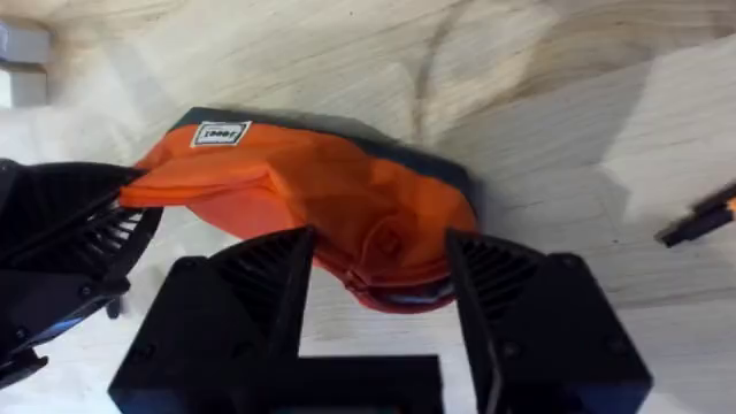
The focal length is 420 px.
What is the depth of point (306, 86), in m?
0.284
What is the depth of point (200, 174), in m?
0.223
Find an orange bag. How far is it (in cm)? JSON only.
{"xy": [334, 201], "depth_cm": 21.8}
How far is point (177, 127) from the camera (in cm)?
28.4
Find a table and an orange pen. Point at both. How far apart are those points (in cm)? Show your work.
Table: at (552, 104), depth ≈ 23.4 cm
Orange pen: at (702, 219), depth ≈ 21.6 cm
Gap across the image ≈ 9.4 cm
Depth gap = 23.4 - 21.6 = 1.8 cm
Distance = √(gap across the image² + depth gap²) = √(9.4² + 1.8²) = 9.6 cm
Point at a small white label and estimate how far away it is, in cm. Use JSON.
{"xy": [221, 136], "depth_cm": 25.4}
